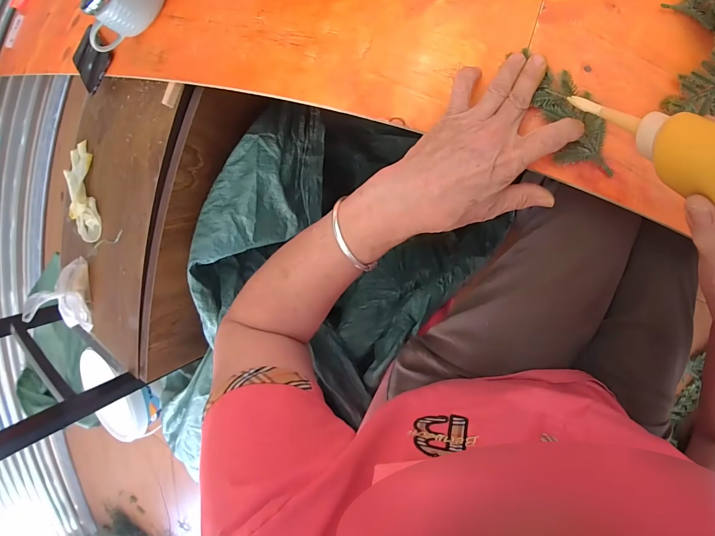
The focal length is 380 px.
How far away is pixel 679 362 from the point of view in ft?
1.01

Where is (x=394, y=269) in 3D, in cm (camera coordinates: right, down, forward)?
(6.9, 0.3, 70.2)

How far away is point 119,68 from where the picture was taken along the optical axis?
1.501 feet

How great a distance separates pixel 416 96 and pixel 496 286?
0.672ft

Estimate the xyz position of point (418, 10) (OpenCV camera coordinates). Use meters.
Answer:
(0.046, -0.234, 0.286)

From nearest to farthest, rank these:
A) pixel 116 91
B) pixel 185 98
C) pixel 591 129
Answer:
pixel 591 129 → pixel 185 98 → pixel 116 91

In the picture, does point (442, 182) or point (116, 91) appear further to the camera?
point (116, 91)

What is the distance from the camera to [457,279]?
615mm

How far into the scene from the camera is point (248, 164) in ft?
1.61

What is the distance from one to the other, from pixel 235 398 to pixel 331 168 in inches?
20.43

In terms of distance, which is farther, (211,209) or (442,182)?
(211,209)

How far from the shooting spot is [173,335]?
1.825 ft

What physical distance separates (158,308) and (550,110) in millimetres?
541

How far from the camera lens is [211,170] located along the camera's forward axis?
50.3cm

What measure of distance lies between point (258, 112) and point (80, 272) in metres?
0.40

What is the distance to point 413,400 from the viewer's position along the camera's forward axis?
278 mm

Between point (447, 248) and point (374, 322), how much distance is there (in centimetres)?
18.9

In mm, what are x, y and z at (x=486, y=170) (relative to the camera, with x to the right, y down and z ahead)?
(89, -68, 249)

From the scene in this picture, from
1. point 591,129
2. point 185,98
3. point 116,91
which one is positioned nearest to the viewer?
point 591,129

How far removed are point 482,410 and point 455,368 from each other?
0.14 m

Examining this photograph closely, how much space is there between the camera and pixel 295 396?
26.6 centimetres

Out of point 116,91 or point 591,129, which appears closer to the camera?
point 591,129

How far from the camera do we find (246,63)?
0.35 metres
